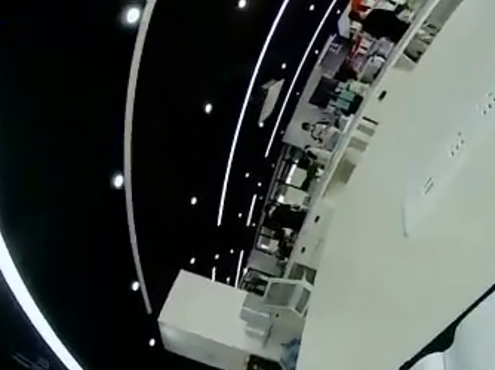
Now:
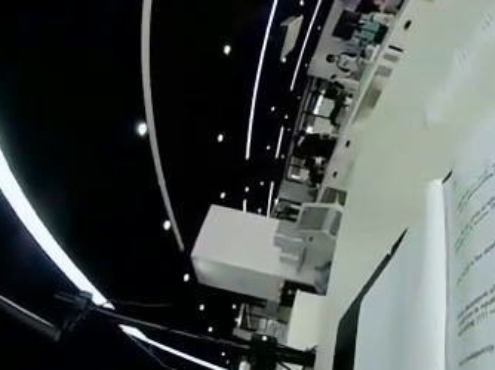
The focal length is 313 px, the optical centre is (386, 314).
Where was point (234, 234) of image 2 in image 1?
[202, 303]
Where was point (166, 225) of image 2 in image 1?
[135, 286]
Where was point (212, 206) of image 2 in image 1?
[181, 271]
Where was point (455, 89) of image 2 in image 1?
[449, 192]
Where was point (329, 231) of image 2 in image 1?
[296, 308]
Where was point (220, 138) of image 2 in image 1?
[193, 201]
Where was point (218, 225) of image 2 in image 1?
[186, 292]
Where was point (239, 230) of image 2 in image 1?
[206, 298]
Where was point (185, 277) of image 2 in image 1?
[151, 342]
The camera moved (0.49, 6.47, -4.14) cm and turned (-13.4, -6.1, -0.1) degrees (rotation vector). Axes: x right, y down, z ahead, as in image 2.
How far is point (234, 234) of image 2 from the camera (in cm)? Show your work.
Same point in image 1: (202, 303)
Lens distortion: too large to triangulate
Depth ≈ 413.9 cm
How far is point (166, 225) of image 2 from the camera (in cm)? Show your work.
Same point in image 1: (135, 286)
Lens distortion: too large to triangulate
Depth ≈ 318.2 cm
